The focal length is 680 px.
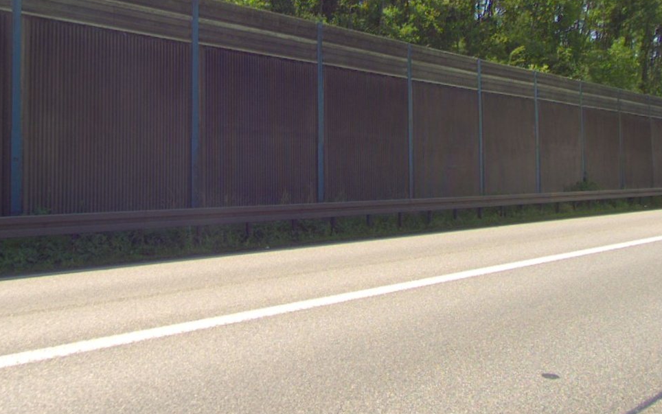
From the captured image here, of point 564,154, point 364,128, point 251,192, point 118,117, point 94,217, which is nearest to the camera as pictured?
point 94,217

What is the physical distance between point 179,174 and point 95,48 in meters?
2.99

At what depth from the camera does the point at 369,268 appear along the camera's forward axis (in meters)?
10.4

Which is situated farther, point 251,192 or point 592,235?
point 592,235

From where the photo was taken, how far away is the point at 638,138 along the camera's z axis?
33.3m

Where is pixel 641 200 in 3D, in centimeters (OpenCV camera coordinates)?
(1227, -34, 3032)

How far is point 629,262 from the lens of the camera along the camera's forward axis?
12.1 m

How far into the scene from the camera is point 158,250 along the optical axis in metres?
11.7

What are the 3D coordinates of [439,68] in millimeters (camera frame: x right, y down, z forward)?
(3190, -4037, 21262)

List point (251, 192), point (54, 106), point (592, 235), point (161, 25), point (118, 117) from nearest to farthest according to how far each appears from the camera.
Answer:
point (54, 106), point (118, 117), point (161, 25), point (251, 192), point (592, 235)

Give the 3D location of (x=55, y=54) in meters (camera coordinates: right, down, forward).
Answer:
(-4.87, -2.60, 11.37)

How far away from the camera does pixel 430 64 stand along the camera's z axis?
68.7 feet

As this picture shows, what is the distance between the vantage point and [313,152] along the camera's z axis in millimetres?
16757

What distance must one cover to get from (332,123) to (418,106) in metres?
3.94

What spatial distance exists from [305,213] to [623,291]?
6738 millimetres

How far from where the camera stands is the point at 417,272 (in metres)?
10.1

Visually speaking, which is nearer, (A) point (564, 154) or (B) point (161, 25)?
(B) point (161, 25)

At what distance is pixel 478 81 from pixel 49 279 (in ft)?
57.0

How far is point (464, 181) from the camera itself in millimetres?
22202

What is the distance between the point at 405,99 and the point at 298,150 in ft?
15.6

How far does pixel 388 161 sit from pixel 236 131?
567 centimetres

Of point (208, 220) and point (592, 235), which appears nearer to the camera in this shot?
point (208, 220)

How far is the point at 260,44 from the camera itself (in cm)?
1542
